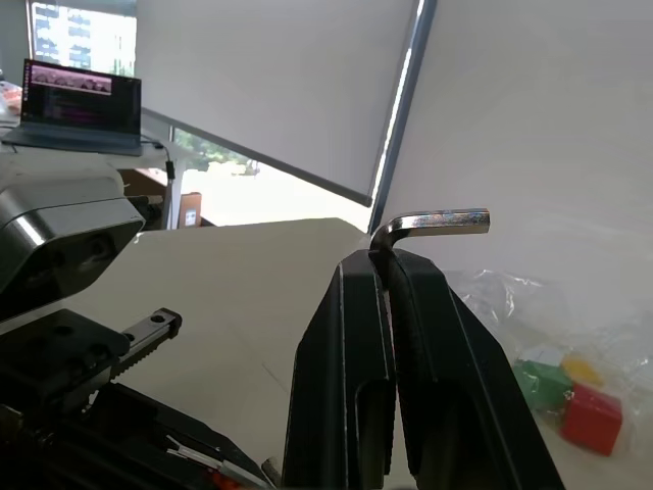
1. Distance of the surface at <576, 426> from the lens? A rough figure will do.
~38 cm
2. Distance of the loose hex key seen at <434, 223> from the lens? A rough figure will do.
~9 cm
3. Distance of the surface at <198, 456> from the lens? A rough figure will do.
~13 cm
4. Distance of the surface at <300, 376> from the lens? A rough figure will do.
~6 cm
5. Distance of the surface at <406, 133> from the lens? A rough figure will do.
~90 cm
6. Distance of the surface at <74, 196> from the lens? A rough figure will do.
~11 cm
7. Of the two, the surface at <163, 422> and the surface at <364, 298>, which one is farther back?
The surface at <163, 422>
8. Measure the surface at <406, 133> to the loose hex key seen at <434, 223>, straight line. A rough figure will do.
~86 cm
